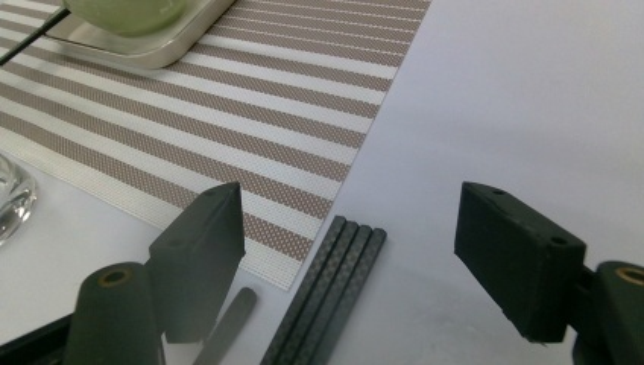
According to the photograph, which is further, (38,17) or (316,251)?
(38,17)

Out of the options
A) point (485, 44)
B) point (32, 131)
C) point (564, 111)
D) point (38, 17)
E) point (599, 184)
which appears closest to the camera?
point (599, 184)

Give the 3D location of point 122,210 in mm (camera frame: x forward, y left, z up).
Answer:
(186, 113, -16)

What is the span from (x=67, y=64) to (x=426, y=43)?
0.289 meters

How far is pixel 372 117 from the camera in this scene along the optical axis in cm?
19.2

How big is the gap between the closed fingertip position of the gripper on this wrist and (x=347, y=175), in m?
0.063

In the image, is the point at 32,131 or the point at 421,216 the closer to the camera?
the point at 421,216

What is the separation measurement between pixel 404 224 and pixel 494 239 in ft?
0.228

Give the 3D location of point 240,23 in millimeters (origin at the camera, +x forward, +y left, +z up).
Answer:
(265, 65, 128)

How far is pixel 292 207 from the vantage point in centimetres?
16.9

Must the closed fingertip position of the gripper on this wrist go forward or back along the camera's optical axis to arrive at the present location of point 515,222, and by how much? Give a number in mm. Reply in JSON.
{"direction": "back", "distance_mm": 35}

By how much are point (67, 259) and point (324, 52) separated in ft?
0.651

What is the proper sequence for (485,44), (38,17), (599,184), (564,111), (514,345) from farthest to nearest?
(38,17) → (485,44) → (564,111) → (599,184) → (514,345)

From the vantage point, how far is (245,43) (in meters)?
0.250

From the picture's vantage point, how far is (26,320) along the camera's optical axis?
0.160 m

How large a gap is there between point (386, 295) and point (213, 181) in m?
0.111

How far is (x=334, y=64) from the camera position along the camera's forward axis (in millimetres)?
221

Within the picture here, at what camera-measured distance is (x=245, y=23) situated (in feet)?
0.867

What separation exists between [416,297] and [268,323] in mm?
64

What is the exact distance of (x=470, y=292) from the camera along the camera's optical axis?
0.135 metres

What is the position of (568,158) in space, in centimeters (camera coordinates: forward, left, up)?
(15.9, -12.1, 1.1)

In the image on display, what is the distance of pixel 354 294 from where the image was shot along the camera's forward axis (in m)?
0.137

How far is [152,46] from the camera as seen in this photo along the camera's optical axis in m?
0.261

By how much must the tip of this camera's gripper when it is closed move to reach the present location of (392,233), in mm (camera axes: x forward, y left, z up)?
(42, -25, -16)

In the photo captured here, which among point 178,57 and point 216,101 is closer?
point 216,101

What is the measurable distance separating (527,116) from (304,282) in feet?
0.477

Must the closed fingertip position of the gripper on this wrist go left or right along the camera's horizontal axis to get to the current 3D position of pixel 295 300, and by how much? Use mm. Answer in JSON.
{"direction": "left", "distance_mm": 20}
